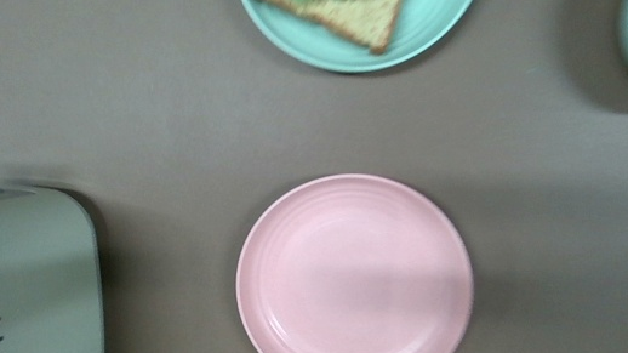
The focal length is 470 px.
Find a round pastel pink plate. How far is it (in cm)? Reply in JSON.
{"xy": [354, 269], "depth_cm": 41.6}
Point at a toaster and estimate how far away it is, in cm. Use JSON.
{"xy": [12, 300], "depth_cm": 31.6}
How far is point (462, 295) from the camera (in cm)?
40.2
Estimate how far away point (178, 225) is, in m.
0.429
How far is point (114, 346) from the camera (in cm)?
45.3
